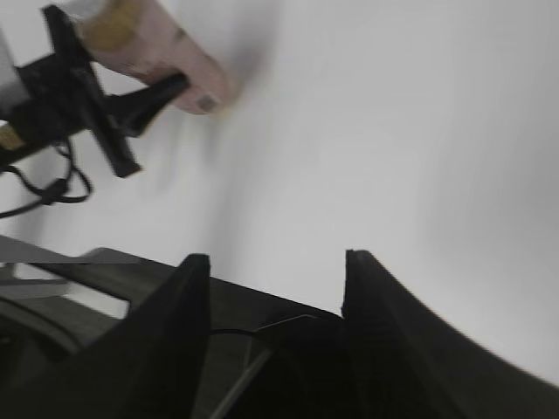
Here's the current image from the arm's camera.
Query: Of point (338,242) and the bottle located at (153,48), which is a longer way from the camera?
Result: point (338,242)
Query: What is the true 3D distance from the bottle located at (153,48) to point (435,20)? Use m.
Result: 0.260 m
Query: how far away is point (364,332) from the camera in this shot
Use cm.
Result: 9.8 cm
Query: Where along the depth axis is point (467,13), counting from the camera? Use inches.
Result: 15.6 in
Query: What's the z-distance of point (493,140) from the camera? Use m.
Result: 0.372 m
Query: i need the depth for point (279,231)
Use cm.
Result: 44.7 cm
